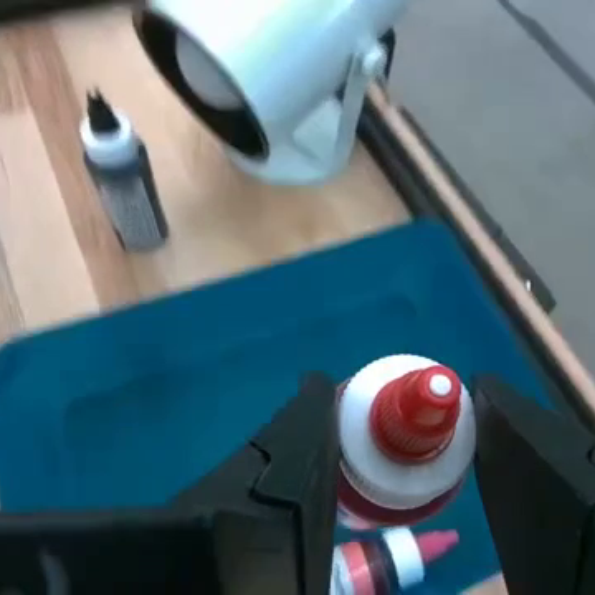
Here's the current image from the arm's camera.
**Question:** Measure how far the red-capped bottle located at <407, 415> and the tiny dark bottle located at <113, 147> are from each other.
a. 26 cm
b. 43 cm
c. 70 cm
**Answer:** a

**Question:** Would the tiny dark bottle located at <113, 147> go between two walls 2 cm apart?
a. No
b. Yes
**Answer:** a

**Question:** Give the depth of the tiny dark bottle located at <113, 147> relative to the camera.
a. 29 cm
b. 51 cm
c. 164 cm
d. 92 cm
**Answer:** a

